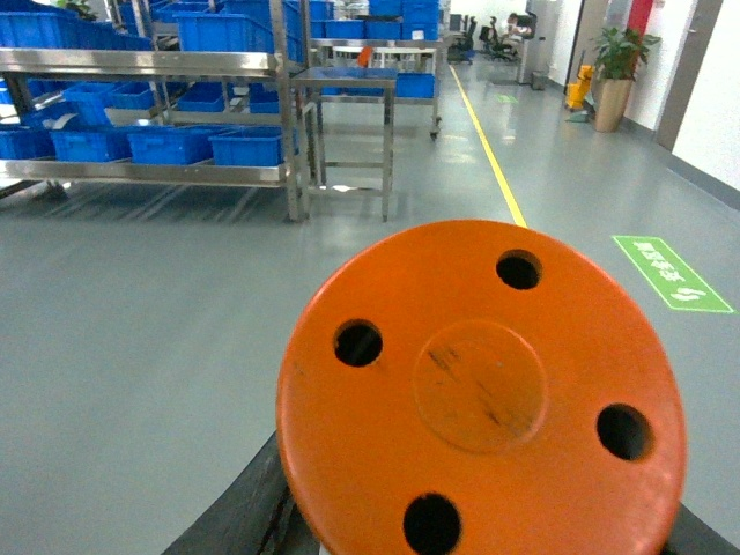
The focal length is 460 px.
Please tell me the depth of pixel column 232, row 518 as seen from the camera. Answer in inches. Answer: 2.8 in
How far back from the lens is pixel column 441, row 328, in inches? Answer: 3.3 in
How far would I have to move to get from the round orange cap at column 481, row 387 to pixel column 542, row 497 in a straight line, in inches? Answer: 0.8 in
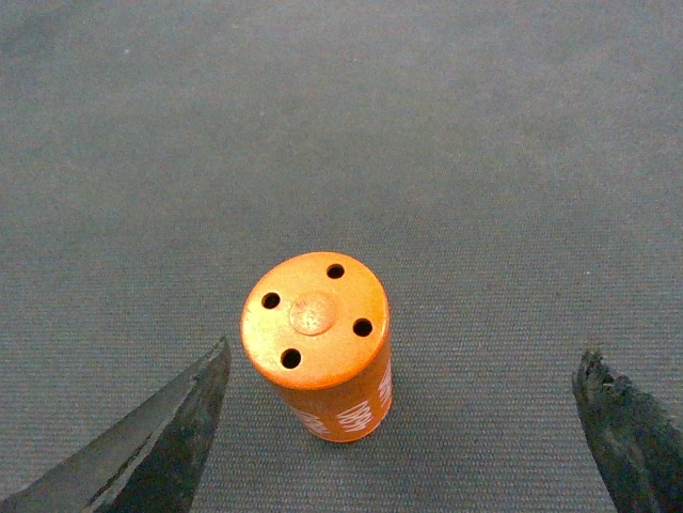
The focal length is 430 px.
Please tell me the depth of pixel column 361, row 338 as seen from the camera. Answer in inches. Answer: 4.8 in
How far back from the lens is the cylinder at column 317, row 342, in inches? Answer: 4.8 in
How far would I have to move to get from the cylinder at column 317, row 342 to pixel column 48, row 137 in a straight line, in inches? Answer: 13.8 in
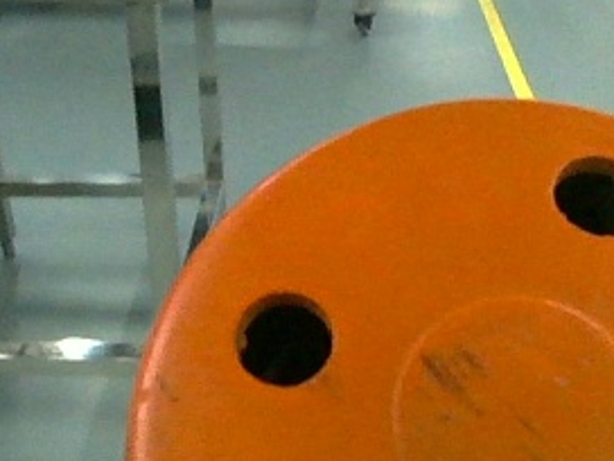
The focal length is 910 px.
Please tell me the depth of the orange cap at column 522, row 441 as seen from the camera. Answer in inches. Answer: 3.0 in
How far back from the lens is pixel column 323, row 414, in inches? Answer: 3.1 in
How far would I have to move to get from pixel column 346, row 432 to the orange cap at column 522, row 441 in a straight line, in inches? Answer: 0.6 in
